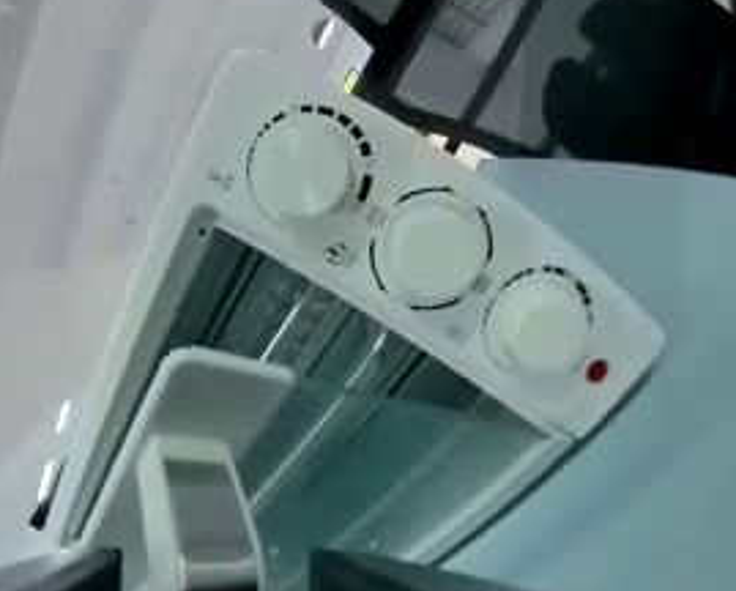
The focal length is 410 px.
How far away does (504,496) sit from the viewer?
0.241 metres

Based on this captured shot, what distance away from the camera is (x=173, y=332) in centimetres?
21.4

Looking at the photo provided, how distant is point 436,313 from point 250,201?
9.7 cm

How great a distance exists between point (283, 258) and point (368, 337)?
6.4cm

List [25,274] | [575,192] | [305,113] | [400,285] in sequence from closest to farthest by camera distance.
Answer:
[305,113] → [400,285] → [575,192] → [25,274]

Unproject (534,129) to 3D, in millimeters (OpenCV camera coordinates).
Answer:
(281, -267, 691)

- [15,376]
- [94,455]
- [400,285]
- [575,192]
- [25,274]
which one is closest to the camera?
[400,285]

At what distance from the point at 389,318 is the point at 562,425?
0.112m

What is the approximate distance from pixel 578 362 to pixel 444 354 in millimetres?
68

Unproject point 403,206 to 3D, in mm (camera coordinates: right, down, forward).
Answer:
(15, -37, 179)

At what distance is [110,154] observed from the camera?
4060 mm

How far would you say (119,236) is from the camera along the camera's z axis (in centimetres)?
500.3

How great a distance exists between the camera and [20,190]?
2981 mm

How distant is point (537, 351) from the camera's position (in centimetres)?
19.2

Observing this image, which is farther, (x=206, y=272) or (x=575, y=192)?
(x=575, y=192)

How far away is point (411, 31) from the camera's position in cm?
69.1

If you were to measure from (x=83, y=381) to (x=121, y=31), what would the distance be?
369.0 cm

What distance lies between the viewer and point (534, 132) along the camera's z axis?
69.2cm

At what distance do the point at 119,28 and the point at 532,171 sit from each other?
4422mm

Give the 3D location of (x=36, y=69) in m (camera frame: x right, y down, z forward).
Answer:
(-2.573, -2.061, 2.535)

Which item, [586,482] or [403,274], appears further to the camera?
[586,482]

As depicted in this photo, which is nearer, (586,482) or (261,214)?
(261,214)

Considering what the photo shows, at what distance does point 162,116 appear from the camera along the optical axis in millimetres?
4591
